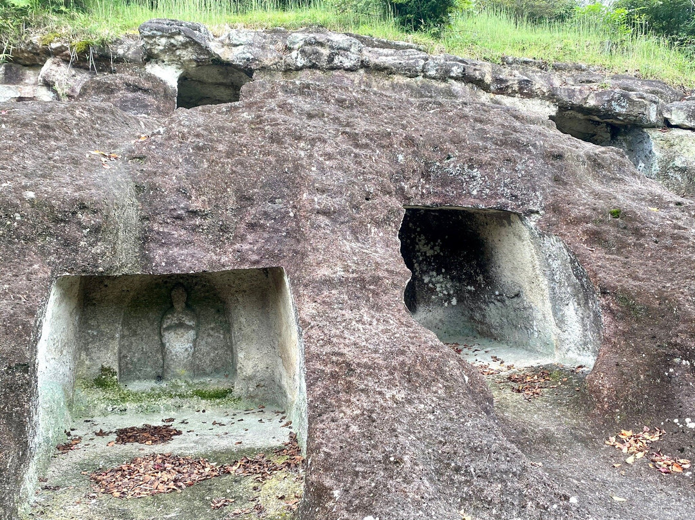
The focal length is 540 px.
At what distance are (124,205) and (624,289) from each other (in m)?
4.49

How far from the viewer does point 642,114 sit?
30.3 ft

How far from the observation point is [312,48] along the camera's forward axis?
826 centimetres

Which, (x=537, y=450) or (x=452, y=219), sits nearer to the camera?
(x=537, y=450)

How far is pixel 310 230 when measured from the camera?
4.65 meters

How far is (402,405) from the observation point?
3734mm

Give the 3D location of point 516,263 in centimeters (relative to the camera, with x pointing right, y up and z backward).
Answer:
(201, -4, -641)

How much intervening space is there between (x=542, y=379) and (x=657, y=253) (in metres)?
1.70

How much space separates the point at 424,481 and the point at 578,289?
10.1ft

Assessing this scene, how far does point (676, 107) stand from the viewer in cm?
961

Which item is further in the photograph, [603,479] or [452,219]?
[452,219]

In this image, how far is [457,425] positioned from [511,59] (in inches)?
317

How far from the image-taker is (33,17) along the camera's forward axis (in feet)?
27.3

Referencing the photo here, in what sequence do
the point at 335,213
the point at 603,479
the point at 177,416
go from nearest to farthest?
the point at 603,479 < the point at 335,213 < the point at 177,416

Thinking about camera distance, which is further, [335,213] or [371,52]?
[371,52]

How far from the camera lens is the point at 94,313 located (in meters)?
6.17

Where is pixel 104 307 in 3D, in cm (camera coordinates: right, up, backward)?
(-280, -55, -621)

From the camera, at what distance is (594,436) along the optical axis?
14.8 ft

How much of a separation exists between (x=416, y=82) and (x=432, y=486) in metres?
6.93

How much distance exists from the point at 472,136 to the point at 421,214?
2.44 metres

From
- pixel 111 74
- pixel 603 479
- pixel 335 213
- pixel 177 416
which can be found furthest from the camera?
pixel 111 74

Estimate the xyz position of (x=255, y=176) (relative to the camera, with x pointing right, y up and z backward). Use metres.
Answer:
(-0.86, 0.78, -5.01)

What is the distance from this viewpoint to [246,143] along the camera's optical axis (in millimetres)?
5238
